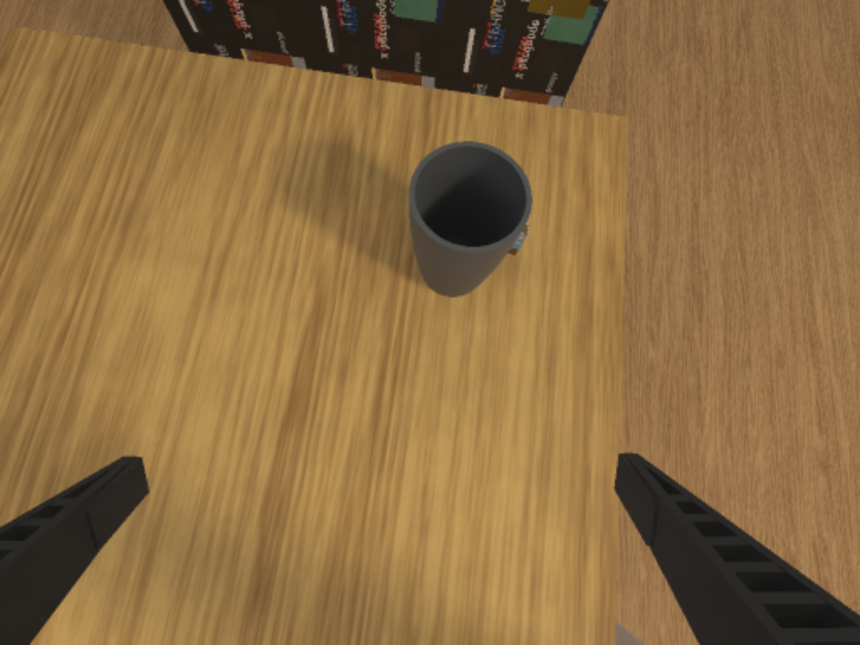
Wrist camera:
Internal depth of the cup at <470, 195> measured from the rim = 136 millimetres
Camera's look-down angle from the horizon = 74°
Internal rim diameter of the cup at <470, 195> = 85 millimetres
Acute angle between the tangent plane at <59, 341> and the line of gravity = 90°
